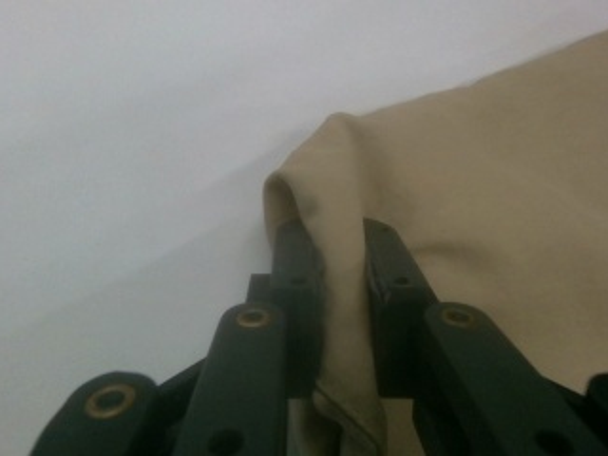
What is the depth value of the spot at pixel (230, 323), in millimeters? Its depth is about 69 millimeters.
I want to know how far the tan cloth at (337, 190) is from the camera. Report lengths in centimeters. Around 10.1 centimeters.
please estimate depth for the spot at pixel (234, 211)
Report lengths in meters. The camera is 0.125 meters from the spot at pixel (234, 211).
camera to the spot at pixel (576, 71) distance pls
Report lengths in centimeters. Roughly 19.1 centimeters.
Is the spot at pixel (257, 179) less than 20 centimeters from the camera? yes
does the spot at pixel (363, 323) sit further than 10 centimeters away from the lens no
